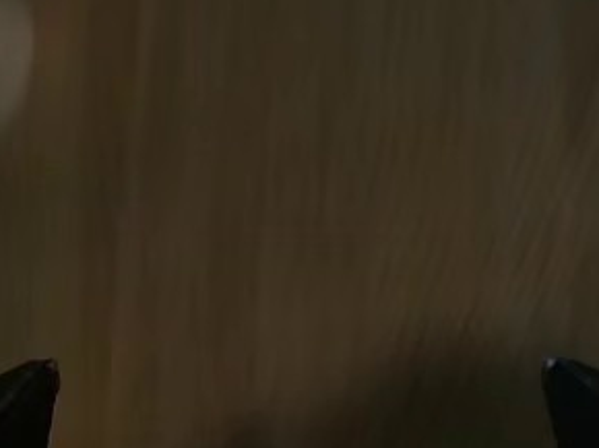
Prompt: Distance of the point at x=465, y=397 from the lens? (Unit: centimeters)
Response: It's roughly 19.7 cm from the lens.

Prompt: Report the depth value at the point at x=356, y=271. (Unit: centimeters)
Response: Its depth is about 22.8 cm.

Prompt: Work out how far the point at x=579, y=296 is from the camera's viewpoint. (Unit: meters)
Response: Roughly 0.187 m.

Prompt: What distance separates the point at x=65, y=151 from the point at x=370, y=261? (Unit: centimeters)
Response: My estimate is 16.9 cm.

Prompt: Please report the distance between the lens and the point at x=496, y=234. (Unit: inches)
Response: Close to 8.0 in.

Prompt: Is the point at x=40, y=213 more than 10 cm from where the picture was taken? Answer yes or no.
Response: Yes

